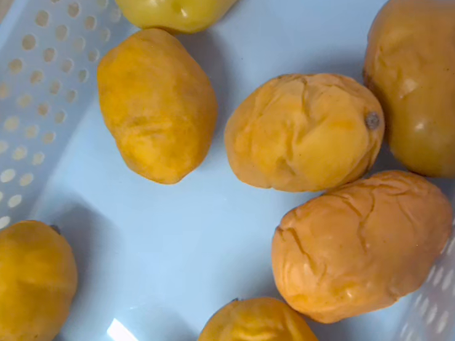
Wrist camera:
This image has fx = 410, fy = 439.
[request] If the image were cropped to keep only x < width / 2, would the potato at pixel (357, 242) be cut out? Return JSON.
[reply] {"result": "yes"}
[request] Suppose you stand behind the camera facing the same way. Which shoulder, left or right, is the potato farther from? Return JSON.
[reply] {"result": "left"}
